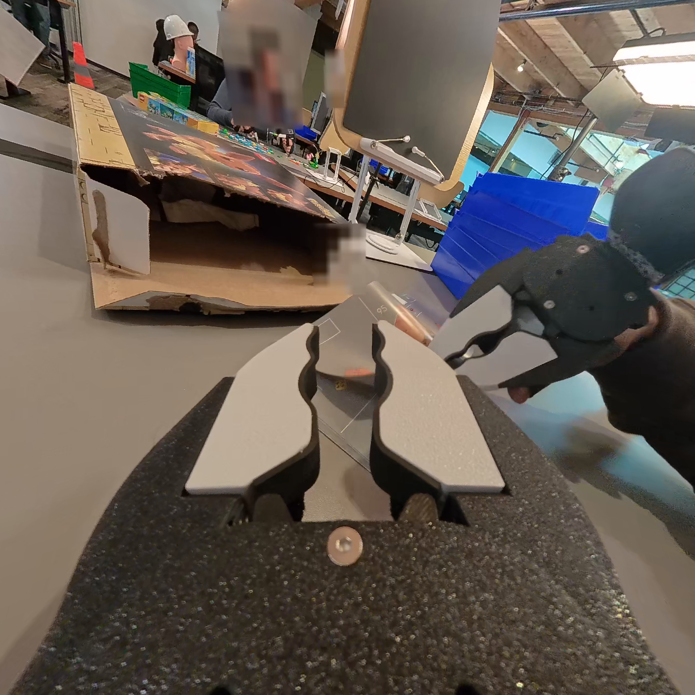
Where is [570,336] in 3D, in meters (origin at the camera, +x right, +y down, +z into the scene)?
(0.142, -0.007, 0.185)

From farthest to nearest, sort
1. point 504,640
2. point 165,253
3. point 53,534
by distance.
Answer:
point 165,253, point 53,534, point 504,640

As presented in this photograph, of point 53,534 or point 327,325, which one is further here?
point 327,325

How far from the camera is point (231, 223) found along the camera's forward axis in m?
0.38

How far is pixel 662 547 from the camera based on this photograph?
0.25m

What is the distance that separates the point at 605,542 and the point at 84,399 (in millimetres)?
377

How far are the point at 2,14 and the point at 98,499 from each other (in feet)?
14.68

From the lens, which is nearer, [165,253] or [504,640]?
[504,640]

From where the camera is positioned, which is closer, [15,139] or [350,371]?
[350,371]

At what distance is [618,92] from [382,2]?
0.68 metres

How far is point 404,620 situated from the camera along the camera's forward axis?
42 mm

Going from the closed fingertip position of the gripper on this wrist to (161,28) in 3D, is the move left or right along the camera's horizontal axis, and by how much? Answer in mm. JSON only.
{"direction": "left", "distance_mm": 2345}

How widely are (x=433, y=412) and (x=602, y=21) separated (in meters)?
6.54

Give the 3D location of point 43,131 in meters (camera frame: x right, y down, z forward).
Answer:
(-0.409, -0.290, 0.392)

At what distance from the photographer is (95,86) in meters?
3.86

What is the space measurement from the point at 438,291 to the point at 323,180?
149.4cm

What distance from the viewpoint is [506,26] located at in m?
4.52

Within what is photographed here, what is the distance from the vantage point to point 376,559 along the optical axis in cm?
4.8

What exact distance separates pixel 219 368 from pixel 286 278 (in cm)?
17.1

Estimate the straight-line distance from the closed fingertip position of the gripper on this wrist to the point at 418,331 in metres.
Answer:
0.12

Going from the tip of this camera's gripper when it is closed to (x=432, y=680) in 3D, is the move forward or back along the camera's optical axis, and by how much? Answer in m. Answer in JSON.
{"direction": "back", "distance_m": 0.107}

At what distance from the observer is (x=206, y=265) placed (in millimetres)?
304

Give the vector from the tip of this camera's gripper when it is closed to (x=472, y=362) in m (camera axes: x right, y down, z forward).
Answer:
(0.088, 0.020, 0.060)

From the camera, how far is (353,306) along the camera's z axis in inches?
10.20

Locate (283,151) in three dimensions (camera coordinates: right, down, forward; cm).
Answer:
(-45.2, -138.0, 204.9)

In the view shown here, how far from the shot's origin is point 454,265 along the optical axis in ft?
1.92

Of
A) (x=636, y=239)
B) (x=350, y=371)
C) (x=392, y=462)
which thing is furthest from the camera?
(x=350, y=371)
